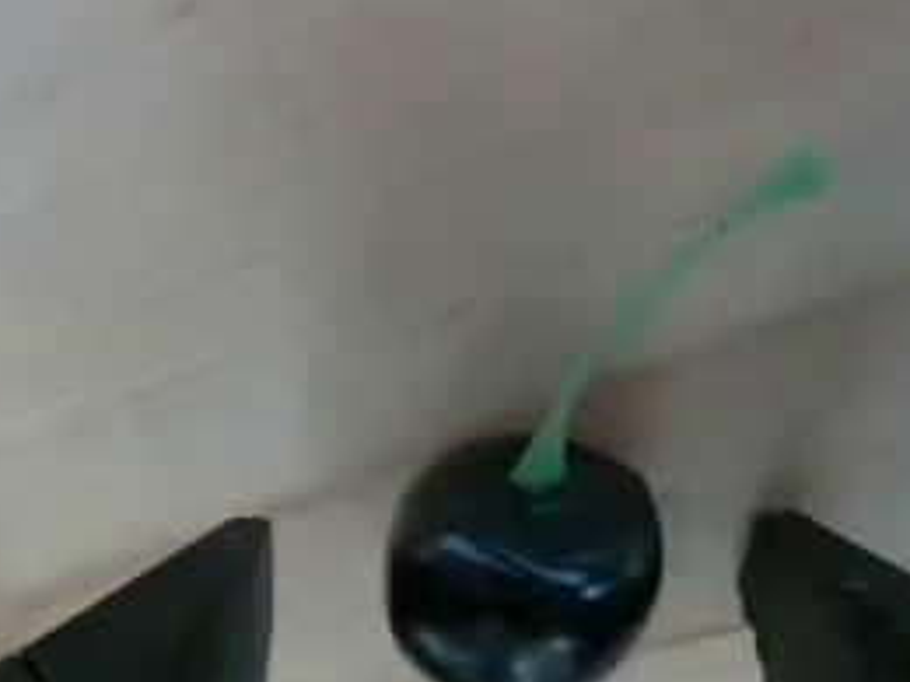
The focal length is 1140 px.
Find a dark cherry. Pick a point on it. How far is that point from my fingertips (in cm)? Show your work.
Where the fingertips would meet: pixel (507, 576), depth ≈ 11.0 cm
Dark cherry: pixel (519, 571), depth ≈ 8.8 cm
Ahead = object depth - fingertip depth = 8.8 - 11.0 = -2.2 cm
Right of the fingertips ≈ -0.1 cm
Down from the fingertips ≈ -0.4 cm
Straight-line distance = sqrt(ahead^2 + right^2 + down^2) = sqrt((-2.2)^2 + (-0.1)^2 + (-0.4)^2) = 2.2 cm
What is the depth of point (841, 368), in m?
0.087
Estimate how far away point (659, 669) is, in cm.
10.8
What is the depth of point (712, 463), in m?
0.094
